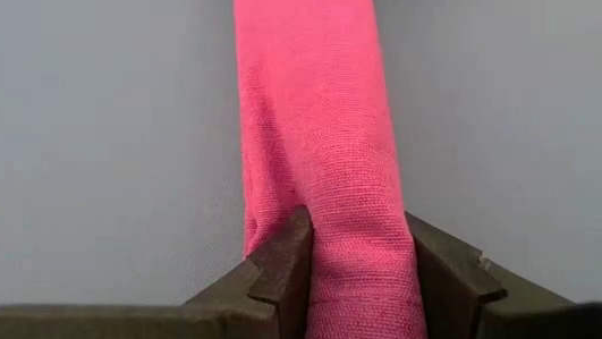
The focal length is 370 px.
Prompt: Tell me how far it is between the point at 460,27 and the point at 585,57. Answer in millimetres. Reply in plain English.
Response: A straight line from the point at 460,27 to the point at 585,57 would be 49 mm long.

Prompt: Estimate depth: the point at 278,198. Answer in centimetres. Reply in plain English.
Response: Measured from the camera, the point at 278,198 is 11.2 cm away.

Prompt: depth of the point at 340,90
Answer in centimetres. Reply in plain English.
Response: Along the camera's viewing axis, the point at 340,90 is 10.2 cm out.

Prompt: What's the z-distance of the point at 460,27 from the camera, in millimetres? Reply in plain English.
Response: Seen from the camera, the point at 460,27 lies at a depth of 137 mm.

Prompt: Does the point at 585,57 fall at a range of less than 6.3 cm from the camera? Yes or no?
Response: No

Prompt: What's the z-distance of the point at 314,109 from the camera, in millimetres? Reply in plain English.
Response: The point at 314,109 sits 102 mm from the camera.

